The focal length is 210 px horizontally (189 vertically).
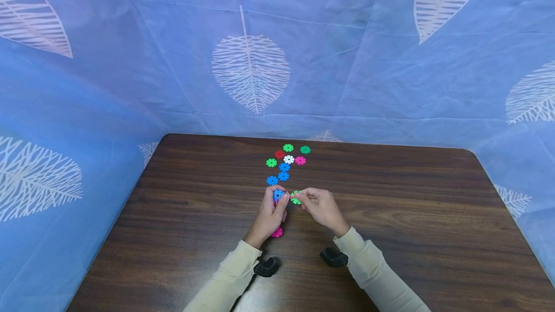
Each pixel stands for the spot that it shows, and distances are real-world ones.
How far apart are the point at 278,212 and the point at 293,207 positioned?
0.424ft

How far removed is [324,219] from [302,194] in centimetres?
7.4

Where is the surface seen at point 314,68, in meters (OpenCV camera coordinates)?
(0.086, -0.196, 0.415)

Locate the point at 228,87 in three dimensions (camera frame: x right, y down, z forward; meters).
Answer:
(-0.099, -0.178, 0.479)

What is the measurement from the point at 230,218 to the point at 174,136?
376 millimetres

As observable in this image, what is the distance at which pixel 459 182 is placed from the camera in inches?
22.64

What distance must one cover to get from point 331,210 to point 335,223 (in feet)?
0.093

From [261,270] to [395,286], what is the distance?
233 mm

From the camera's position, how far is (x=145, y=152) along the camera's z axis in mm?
623

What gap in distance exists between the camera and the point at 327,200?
0.423 m

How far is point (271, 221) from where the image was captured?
1.371 feet

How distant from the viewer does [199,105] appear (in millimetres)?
548

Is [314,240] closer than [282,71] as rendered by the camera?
No

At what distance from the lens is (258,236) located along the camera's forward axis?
412 mm

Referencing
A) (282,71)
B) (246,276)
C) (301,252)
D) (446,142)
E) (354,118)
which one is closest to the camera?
(246,276)

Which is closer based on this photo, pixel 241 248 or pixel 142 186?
pixel 241 248

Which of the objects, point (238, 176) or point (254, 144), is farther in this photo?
point (254, 144)

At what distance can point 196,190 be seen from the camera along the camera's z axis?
0.581 meters

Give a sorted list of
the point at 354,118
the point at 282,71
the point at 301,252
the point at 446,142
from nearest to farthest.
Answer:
the point at 282,71 < the point at 301,252 < the point at 354,118 < the point at 446,142

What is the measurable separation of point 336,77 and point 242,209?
416mm

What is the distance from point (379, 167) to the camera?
61.1 cm

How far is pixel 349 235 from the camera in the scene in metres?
0.386

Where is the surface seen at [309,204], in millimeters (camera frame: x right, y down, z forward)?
(82, 111, 436)
